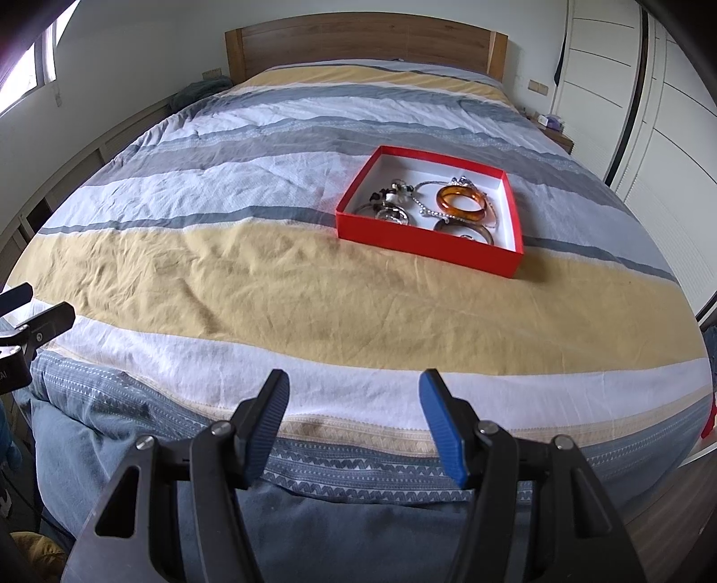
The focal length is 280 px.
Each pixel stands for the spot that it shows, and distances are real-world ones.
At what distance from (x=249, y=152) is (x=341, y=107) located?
0.391m

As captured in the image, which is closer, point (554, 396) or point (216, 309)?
point (554, 396)

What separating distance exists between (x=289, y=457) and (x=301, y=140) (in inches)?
21.50

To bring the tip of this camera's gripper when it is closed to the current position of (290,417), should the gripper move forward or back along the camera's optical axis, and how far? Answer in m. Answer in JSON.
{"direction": "forward", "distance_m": 0.048}

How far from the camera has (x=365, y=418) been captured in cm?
17.9

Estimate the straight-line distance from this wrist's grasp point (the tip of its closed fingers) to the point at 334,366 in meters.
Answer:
0.078

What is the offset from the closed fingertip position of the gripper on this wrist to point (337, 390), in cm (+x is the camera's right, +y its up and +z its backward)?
(-1.4, -2.7, -6.2)

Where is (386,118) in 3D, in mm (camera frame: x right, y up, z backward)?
(82, 483, -604)

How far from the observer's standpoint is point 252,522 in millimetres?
123

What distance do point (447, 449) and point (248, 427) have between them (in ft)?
0.204

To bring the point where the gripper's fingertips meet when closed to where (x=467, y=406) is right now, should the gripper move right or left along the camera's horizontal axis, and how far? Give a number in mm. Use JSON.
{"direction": "right", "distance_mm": 38}

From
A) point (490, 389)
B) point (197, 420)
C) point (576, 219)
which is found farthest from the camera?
point (576, 219)

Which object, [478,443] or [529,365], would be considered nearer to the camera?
[478,443]

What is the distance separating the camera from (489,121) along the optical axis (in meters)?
0.716

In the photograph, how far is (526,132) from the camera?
0.713 meters

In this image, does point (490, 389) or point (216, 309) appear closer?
point (490, 389)

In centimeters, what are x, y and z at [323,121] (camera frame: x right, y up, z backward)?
(-7.7, 44.8, -57.5)

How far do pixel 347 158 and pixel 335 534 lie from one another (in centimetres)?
48.9

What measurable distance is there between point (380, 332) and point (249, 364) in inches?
4.29

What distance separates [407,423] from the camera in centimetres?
17.6

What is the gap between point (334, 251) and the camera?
11.12 inches

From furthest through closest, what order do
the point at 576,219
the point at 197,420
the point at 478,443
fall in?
1. the point at 576,219
2. the point at 197,420
3. the point at 478,443

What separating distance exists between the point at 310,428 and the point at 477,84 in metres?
1.683

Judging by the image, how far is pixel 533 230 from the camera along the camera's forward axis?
316 millimetres

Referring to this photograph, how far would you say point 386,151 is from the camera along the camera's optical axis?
0.392 m

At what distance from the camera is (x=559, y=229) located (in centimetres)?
32.0

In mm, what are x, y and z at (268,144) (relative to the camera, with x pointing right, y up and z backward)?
(-181, 329, -488)
